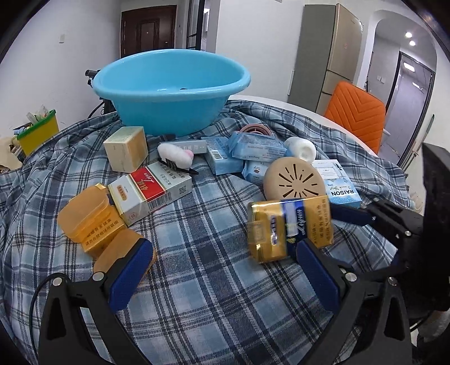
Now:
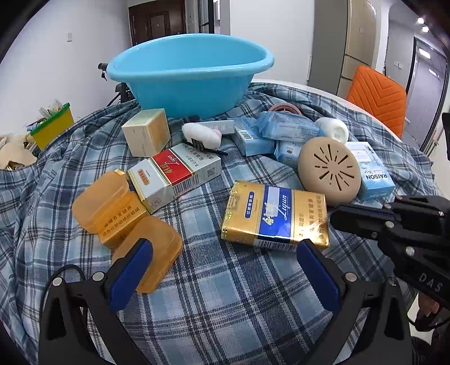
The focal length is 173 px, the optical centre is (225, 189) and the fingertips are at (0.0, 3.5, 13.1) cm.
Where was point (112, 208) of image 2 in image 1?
[94, 220]
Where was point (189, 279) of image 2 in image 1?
[161, 286]
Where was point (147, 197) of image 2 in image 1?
[125, 211]
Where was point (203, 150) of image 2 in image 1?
[176, 169]
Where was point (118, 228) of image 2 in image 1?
[99, 239]
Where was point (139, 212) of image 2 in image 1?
[118, 225]
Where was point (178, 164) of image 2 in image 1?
[153, 182]
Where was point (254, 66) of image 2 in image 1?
[230, 87]
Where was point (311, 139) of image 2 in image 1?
[277, 160]
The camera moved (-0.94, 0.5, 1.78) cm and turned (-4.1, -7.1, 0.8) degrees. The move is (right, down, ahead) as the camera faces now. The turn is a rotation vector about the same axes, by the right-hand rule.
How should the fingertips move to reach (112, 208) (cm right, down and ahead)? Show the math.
Match in image 1: (94, 220)
Lens distortion: too large to triangulate
Depth by eye ≈ 12.5 cm
Right of the camera ≈ -9.6 cm
Down from the camera ≈ 1.6 cm
From the fingertips = (right, down, depth) − fingertips = (-9.6, 1.6, 12.5) − (0.0, 3.5, 13.1) = (-9.6, -1.9, -0.6) cm
Is that point where the fingertips would close? no
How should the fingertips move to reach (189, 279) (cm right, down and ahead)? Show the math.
Match in image 1: (161, 286)
Lens distortion: too large to triangulate
Depth by eye ≈ 11.7 cm
Right of the camera ≈ -2.7 cm
Down from the camera ≈ 6.8 cm
From the fingertips = (right, down, depth) − fingertips = (-2.7, 6.8, 11.7) − (0.0, 3.5, 13.1) = (-2.7, 3.3, -1.4) cm
Is that point where the fingertips would close? no
